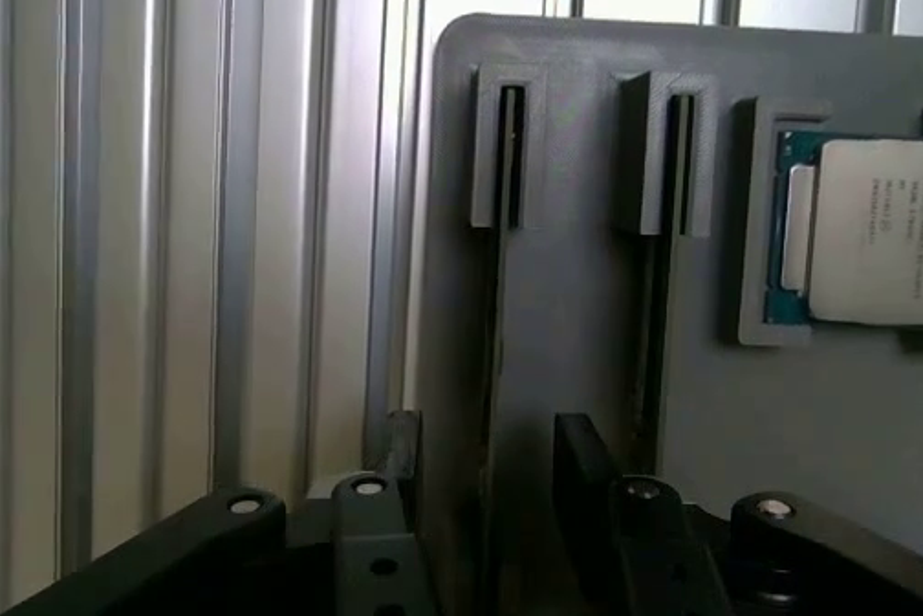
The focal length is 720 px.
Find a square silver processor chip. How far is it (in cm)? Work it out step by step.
Position in the image: (894, 237)
Edge pixels: (886, 325), (902, 139)
Apparent span = sqrt((902 - 886)^2 + (325 - 139)^2) = 187 px
Physical span ≈ 4.3 cm
Depth = focal length * physical span / apparent span = 720 * 4.3 / 187 = 16.6 cm
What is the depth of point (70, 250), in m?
0.18
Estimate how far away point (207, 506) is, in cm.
10.0
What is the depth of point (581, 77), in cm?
17.3
